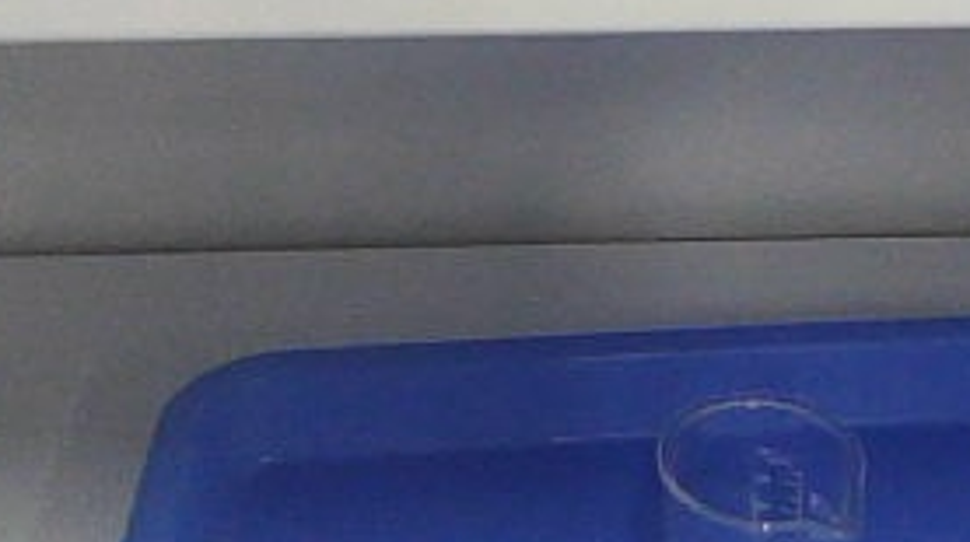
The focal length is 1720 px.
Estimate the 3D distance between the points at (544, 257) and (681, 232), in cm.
6.1
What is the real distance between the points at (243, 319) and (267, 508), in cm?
11.9
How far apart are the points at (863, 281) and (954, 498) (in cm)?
13.8
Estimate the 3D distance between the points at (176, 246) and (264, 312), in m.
0.071
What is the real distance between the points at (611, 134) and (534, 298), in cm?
7.9
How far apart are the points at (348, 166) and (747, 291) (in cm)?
17.5
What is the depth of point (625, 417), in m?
0.604
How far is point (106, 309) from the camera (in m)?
0.682
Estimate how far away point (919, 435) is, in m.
0.610
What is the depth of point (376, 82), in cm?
70.5
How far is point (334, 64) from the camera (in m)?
0.702
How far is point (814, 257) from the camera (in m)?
0.721
